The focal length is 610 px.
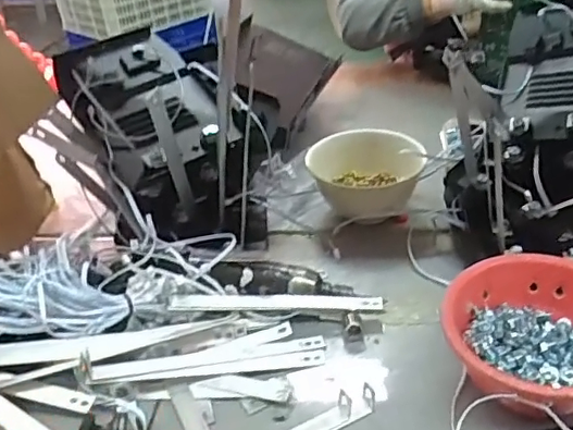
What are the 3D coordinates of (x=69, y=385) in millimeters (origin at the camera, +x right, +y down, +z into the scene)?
(-200, 161, 598)

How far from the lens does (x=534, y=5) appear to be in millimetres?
785

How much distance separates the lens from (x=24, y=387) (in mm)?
586

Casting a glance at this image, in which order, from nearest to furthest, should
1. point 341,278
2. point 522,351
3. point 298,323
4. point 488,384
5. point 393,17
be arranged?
point 488,384, point 522,351, point 298,323, point 341,278, point 393,17

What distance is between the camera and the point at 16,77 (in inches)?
27.66

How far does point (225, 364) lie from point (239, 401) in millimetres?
46

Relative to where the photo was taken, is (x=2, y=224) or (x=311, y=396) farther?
(x=2, y=224)

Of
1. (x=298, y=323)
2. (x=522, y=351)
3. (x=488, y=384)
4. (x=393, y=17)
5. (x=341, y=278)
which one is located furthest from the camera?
(x=393, y=17)

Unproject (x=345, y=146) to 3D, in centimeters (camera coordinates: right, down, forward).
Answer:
(8.2, -9.3, 83.4)

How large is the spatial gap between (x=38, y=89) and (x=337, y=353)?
44.1 cm

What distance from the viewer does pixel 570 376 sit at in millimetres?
496

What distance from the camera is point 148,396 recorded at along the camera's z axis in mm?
578

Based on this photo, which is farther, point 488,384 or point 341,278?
point 341,278

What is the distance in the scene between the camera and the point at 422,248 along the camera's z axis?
739 mm

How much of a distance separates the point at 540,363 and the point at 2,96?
593 millimetres

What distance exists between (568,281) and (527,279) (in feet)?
0.13

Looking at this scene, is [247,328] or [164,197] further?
[164,197]

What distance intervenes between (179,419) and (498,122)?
0.50 metres

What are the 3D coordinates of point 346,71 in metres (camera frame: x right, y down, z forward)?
(0.149, -0.344, 1.484)

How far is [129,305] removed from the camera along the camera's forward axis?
0.64 meters

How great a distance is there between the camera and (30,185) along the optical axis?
0.81 meters

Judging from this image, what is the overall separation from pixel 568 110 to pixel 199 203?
1.494 ft

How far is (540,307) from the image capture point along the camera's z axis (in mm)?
594
